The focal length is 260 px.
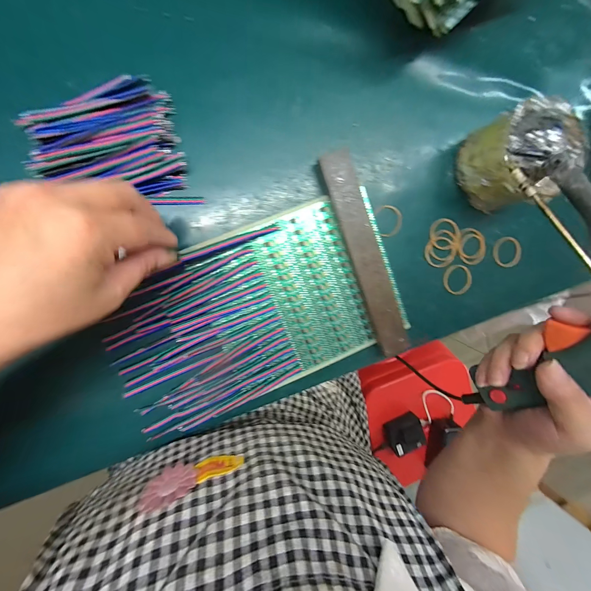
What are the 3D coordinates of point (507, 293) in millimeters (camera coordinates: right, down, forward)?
(243, -2, 300)

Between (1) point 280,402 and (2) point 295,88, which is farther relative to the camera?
(1) point 280,402

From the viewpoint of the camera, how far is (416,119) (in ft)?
0.880

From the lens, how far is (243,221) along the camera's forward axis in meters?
0.255

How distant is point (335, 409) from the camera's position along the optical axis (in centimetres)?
35.7

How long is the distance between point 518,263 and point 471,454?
218 mm

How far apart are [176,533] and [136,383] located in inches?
5.25

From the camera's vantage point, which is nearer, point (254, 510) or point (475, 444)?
point (254, 510)

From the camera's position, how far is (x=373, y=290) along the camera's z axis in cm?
26.4

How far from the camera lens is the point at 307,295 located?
10.66 inches

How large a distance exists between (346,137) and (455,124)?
4.58 inches

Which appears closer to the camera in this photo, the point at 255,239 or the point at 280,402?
the point at 255,239

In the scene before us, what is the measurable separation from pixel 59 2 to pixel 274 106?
248mm

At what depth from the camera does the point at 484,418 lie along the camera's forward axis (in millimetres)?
260

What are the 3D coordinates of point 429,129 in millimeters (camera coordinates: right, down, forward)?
(138, -171, 270)

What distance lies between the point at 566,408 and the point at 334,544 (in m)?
0.181

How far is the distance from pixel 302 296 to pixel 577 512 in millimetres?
1871

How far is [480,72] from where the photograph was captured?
10.37 inches

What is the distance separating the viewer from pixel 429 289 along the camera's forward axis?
0.964 ft

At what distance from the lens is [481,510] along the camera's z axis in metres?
0.276

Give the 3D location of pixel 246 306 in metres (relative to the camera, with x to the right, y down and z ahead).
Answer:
(-0.050, 0.011, 0.263)

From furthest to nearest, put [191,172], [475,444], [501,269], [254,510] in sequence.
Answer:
[501,269], [475,444], [191,172], [254,510]

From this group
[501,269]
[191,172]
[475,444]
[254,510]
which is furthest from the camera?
[501,269]
